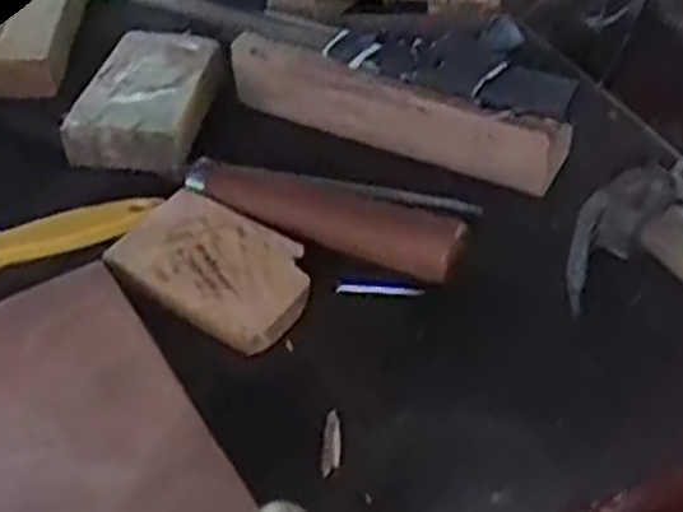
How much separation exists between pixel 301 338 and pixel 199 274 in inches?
2.20

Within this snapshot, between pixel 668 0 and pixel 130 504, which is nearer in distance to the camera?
pixel 130 504

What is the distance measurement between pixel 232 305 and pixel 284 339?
0.029 meters

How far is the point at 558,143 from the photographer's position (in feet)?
1.603

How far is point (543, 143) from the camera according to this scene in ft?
1.582

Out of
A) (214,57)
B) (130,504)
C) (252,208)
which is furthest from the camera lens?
(214,57)

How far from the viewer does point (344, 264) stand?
464 mm

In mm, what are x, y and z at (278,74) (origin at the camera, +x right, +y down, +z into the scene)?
(-35, -100, 533)

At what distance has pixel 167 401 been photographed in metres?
0.395

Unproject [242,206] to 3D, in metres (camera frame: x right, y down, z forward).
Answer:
(-0.049, -0.025, 0.486)

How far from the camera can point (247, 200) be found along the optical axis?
0.487 meters

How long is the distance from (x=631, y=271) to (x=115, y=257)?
24.4cm

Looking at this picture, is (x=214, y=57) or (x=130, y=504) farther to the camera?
(x=214, y=57)

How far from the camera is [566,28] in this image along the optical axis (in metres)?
1.263

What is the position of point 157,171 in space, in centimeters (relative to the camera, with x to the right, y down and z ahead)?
(-9.4, -4.3, 49.6)

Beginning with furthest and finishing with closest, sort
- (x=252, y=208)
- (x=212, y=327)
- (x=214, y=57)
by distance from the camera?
(x=214, y=57) → (x=252, y=208) → (x=212, y=327)

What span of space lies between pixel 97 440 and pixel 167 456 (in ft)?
0.102

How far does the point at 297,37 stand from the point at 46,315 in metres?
0.205

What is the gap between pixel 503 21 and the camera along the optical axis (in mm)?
584

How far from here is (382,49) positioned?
1.679ft

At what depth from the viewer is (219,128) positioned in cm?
54.2

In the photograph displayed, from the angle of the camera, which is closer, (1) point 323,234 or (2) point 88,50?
(1) point 323,234

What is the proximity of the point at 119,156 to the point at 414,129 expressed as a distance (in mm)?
152
